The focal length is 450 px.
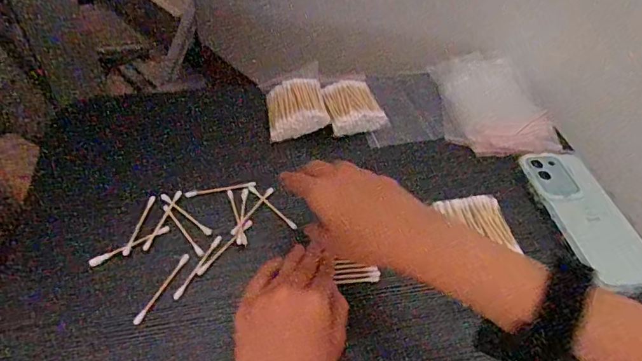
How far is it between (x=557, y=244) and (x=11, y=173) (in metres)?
0.519

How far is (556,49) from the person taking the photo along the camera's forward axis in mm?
546

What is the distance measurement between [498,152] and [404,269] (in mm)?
254

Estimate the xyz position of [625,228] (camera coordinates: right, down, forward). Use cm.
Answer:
(29.1, 4.6, 43.1)

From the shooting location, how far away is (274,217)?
1.427ft

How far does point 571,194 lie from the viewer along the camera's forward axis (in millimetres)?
455

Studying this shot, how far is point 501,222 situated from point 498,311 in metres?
0.182

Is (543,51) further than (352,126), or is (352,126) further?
(543,51)

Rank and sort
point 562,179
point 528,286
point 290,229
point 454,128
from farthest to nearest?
point 454,128
point 562,179
point 290,229
point 528,286

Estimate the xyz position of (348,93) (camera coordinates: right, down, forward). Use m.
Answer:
(0.032, -0.102, 0.526)

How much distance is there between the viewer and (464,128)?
0.515m

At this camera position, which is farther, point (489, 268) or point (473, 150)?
point (473, 150)

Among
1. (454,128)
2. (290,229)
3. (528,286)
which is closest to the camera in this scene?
(528,286)

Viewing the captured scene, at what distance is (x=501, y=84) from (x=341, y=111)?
208 millimetres

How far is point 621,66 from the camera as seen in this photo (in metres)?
0.504

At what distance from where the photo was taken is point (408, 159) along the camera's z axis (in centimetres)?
50.2

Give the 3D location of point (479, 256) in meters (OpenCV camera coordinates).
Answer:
(0.097, 0.047, 0.277)

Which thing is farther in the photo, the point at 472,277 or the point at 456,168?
the point at 456,168

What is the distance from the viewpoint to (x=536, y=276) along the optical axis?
25.4 cm

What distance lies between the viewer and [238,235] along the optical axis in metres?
0.408

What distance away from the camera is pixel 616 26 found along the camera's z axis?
0.480m

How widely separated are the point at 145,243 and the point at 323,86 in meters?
0.269

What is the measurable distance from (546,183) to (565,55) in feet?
0.603
